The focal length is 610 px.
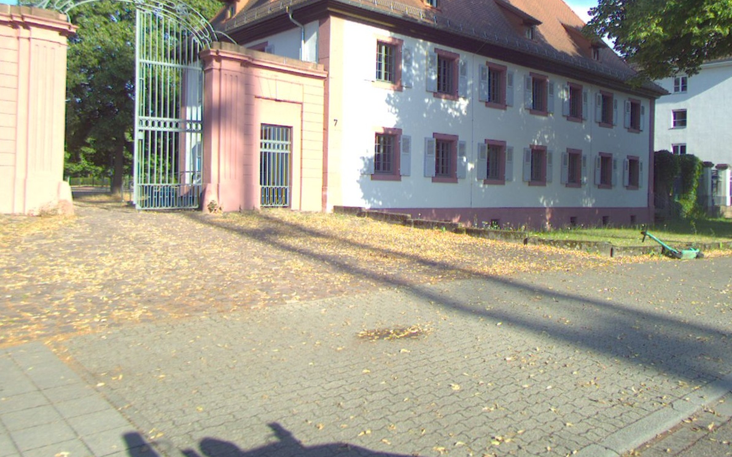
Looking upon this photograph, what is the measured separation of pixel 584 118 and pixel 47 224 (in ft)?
79.6

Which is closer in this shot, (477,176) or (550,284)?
(550,284)

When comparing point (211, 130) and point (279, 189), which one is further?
point (279, 189)

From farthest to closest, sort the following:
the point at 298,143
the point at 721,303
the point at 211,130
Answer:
the point at 298,143, the point at 211,130, the point at 721,303

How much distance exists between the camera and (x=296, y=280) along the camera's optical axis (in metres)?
8.00

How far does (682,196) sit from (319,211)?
93.8 ft

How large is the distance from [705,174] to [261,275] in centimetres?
3947

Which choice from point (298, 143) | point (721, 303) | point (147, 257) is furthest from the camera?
point (298, 143)

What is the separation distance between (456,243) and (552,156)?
15.5m

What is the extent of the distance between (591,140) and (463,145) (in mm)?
9526

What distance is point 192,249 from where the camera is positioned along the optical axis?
33.3 ft

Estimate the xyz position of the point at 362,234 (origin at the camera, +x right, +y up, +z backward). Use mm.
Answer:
(-84, -120, -13681)

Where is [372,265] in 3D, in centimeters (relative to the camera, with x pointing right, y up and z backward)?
(10, -55, -954)

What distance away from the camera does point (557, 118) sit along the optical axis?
27242 millimetres

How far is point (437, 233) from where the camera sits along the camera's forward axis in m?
15.0

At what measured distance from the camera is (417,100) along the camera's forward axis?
69.5 ft

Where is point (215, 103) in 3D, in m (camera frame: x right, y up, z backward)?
(-4.07, 3.27, -16.25)

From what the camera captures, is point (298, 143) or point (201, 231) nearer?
point (201, 231)

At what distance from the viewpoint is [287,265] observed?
29.7ft

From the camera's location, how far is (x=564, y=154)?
27.7 metres

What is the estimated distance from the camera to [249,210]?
1659 cm

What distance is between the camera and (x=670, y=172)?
35.1 m

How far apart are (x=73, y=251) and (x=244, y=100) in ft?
27.8
